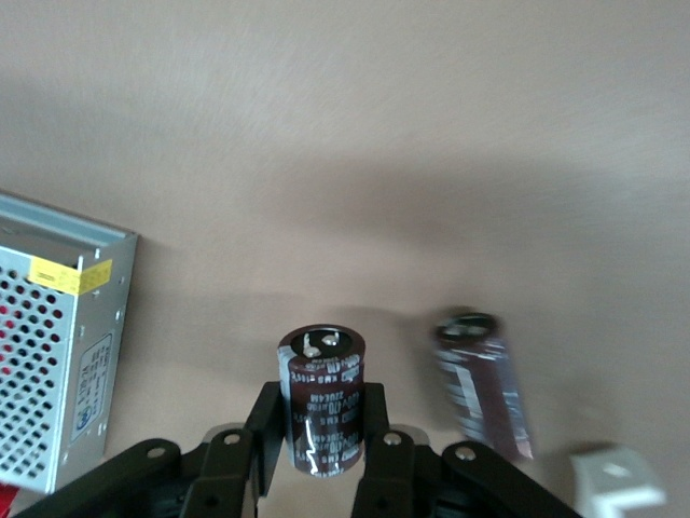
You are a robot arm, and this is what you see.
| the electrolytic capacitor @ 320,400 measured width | 1.1 in |
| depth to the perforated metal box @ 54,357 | 6.4 in |
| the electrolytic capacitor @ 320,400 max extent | 2.1 in |
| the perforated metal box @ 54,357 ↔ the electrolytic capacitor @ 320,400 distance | 4.4 in |
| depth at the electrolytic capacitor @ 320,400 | 5.3 in |
